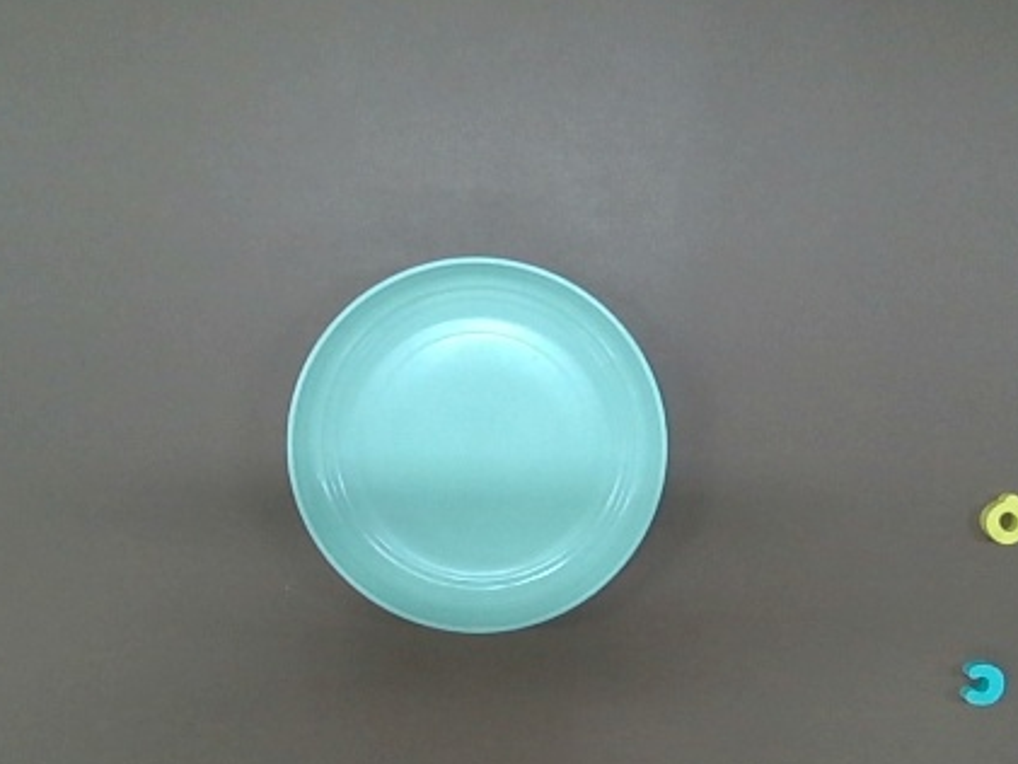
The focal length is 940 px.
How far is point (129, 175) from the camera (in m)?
0.494
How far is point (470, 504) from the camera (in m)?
0.511
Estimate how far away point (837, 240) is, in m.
0.502
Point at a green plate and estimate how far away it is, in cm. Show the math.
Pixel: (479, 417)
Endpoints: (288, 446), (666, 446)
Apparent size = 666 - 288 = 378 px
Physical size ≈ 19.7 cm
Depth = focal length × physical size / apparent size = 940 × 19.7 / 378 = 49.0 cm
